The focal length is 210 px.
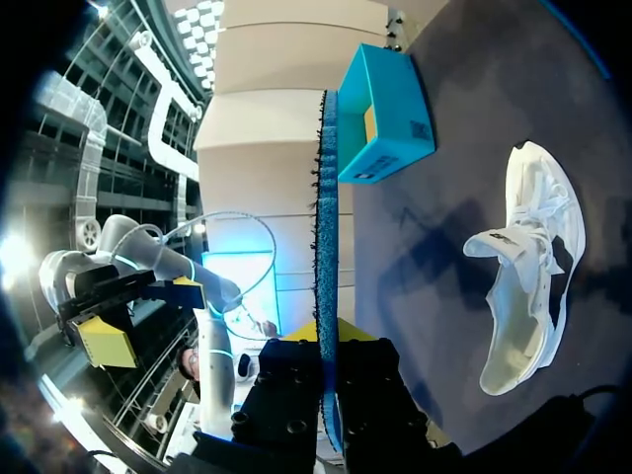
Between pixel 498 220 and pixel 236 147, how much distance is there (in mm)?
1730

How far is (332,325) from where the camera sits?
0.071 meters

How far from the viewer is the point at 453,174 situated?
1.083 ft

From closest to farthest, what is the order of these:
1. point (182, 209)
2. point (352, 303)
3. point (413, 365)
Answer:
1. point (413, 365)
2. point (352, 303)
3. point (182, 209)

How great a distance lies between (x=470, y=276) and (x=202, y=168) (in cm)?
192.6

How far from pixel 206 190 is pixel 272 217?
67.8 centimetres

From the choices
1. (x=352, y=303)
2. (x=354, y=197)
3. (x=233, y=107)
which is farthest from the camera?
(x=352, y=303)

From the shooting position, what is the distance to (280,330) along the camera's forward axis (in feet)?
5.875

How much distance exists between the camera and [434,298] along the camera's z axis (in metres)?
0.409

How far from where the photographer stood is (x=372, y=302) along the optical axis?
76.2cm

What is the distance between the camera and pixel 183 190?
481.3 centimetres

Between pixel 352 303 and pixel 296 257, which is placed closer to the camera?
pixel 296 257

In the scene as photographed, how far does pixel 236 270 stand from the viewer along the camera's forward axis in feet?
5.329

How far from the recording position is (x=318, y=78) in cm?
160.9

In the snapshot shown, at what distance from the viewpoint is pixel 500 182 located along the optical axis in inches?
8.93

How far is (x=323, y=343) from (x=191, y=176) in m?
6.304

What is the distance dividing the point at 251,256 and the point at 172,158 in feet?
14.349

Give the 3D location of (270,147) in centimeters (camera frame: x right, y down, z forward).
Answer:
(-47.7, -76.4, 149.5)

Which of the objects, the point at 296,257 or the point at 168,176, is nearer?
the point at 296,257

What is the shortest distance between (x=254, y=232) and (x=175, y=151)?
13.943 ft

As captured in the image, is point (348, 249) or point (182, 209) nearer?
point (348, 249)

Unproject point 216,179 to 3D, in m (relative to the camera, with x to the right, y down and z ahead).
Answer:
(-0.984, -0.556, 1.562)

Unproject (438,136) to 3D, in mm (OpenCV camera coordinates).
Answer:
(227, -221, 349)
